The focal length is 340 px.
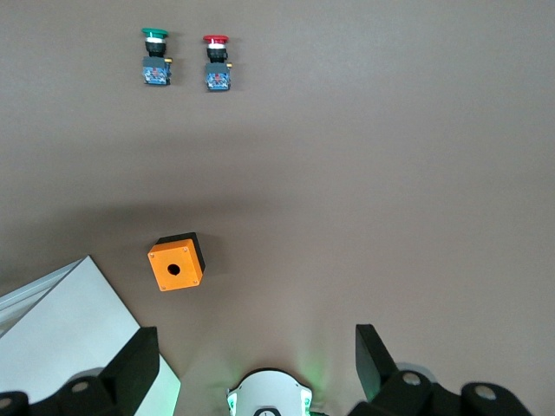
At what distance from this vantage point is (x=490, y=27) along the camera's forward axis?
51.6cm

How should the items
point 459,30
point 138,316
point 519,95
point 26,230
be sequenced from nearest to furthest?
point 459,30 < point 519,95 < point 26,230 < point 138,316

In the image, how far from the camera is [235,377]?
0.758 m

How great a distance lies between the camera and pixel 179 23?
0.510 metres

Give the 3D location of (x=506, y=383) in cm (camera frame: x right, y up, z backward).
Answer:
(52.6, -40.5, -77.3)

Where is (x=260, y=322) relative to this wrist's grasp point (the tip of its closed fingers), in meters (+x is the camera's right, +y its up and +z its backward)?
(-0.029, -0.179, -0.541)

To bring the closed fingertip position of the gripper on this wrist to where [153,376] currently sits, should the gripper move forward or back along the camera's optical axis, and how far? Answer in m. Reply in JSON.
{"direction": "back", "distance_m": 0.021}

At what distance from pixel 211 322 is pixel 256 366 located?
15.1 cm

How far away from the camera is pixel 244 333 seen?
71.5cm

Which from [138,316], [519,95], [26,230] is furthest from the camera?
[138,316]

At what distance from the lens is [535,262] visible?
662mm

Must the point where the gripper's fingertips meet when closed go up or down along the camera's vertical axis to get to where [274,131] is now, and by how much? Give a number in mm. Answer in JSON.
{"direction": "up", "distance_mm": 192}

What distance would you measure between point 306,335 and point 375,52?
1.843 ft

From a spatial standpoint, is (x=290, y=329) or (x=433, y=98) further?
(x=290, y=329)

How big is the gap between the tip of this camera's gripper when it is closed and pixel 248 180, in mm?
450

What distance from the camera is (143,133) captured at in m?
0.566

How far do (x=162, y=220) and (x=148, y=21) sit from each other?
0.330 metres

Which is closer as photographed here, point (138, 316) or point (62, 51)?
point (62, 51)

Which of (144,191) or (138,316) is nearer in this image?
(144,191)

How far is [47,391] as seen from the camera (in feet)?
1.461

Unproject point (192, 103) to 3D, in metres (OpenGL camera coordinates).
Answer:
(-0.143, 0.174, -0.551)

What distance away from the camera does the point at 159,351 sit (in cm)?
72.9

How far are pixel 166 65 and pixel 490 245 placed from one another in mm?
668

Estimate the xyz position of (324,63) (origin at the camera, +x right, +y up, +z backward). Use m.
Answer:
(0.072, 0.232, -0.532)

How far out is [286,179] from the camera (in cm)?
59.8

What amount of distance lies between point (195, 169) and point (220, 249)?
0.160 metres

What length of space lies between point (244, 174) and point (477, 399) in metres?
0.527
